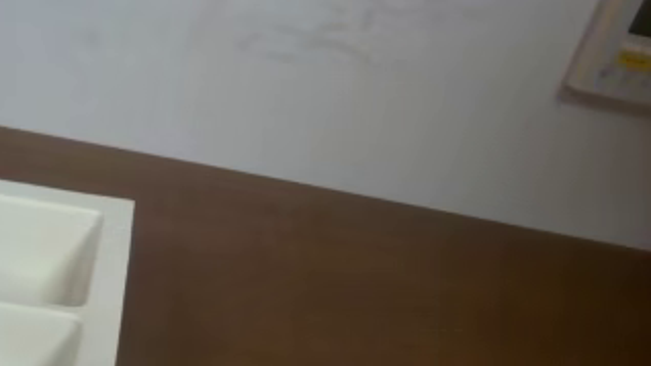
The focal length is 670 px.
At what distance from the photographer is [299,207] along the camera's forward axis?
601 mm

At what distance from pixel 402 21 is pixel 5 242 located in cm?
38.2

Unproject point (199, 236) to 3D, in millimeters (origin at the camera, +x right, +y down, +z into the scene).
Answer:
(-97, 41, 502)

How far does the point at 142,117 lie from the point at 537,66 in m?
0.354

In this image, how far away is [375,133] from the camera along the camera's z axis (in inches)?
25.27

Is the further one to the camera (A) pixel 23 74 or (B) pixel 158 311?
(A) pixel 23 74

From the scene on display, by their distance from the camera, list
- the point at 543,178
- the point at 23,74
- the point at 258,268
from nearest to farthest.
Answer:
the point at 258,268 < the point at 23,74 < the point at 543,178

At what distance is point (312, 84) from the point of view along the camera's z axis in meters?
0.611

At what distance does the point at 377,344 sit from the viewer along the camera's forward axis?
1.456 ft

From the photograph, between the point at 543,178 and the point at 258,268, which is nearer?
the point at 258,268

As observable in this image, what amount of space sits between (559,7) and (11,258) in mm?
493

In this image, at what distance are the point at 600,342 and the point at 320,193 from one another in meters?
0.259

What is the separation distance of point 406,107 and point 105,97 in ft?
0.897

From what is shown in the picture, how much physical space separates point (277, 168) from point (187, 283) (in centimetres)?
22.2

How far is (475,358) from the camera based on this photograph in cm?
46.5

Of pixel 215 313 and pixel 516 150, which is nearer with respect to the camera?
pixel 215 313

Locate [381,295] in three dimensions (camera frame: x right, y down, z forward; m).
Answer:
(0.039, 0.084, 0.504)

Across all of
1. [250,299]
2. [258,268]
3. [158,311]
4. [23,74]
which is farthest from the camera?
[23,74]

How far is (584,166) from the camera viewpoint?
0.691 m

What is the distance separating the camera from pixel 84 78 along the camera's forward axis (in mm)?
572

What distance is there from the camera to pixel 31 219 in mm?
375

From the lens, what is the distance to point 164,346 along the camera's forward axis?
0.374m

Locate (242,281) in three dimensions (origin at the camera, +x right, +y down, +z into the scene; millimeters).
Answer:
(-59, 69, 463)
